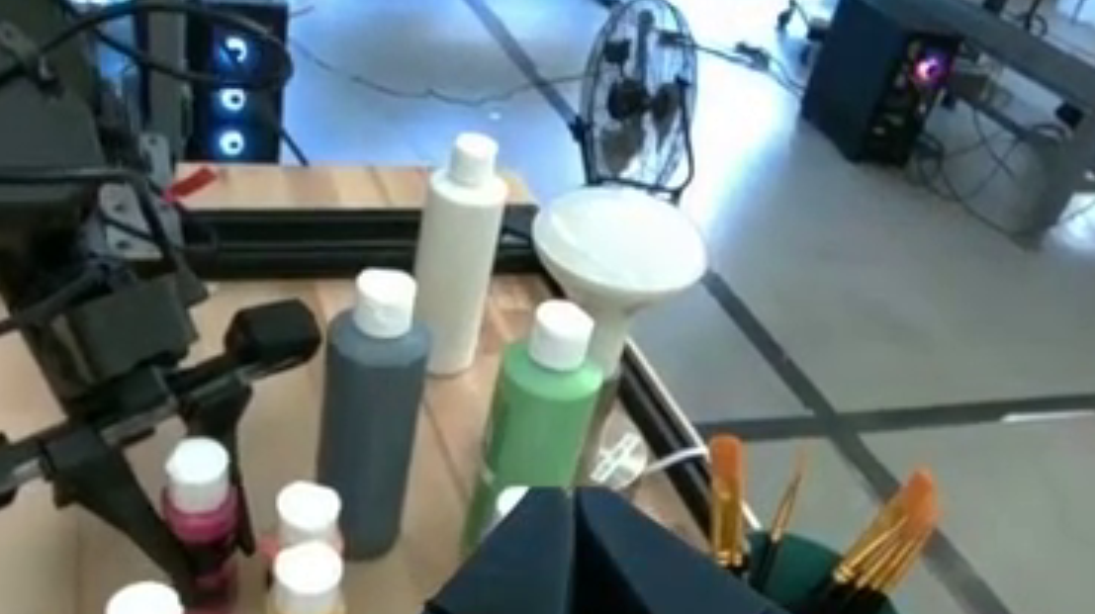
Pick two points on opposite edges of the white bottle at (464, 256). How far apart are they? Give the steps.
Physical size ≈ 5.0 cm
Opposite edges: (415, 246), (494, 262)
Size in pixels = √((494 − 415)² + (262 − 246)²) = 81 px
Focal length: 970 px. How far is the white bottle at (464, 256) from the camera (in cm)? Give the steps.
Depth = focal length × physical size / size in pixels = 970 × 5.0 / 81 = 59.9 cm
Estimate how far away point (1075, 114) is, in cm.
309.0
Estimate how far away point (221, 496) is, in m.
0.430
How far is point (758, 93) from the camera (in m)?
3.813
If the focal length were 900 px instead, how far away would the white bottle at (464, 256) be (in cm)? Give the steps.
Depth = focal length × physical size / size in pixels = 900 × 5.0 / 81 = 55.6 cm
